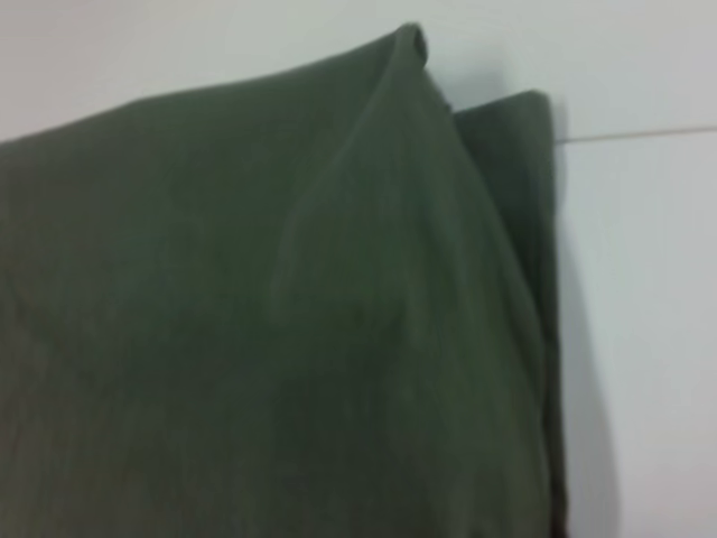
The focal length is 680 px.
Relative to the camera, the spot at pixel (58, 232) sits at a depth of 34 centimetres.
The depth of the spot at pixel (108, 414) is 28 centimetres.
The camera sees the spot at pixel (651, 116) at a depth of 29 centimetres.
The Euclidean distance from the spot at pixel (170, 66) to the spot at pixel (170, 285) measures 17 centimetres.
